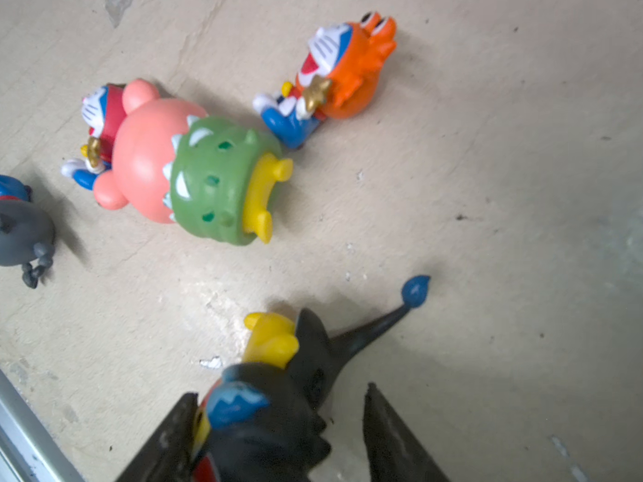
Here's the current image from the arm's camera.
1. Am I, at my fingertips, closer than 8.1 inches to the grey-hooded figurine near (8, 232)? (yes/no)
yes
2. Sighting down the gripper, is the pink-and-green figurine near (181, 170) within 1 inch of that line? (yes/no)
no
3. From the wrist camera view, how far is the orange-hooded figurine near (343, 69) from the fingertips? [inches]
4.0 inches
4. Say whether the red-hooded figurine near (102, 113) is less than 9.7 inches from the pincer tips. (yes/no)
yes
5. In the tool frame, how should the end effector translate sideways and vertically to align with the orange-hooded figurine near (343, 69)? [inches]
right: 0.8 inches and up: 3.4 inches
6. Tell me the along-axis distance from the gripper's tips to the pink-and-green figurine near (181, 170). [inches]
1.3 inches
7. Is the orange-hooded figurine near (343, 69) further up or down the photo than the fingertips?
up
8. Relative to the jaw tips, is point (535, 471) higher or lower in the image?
lower
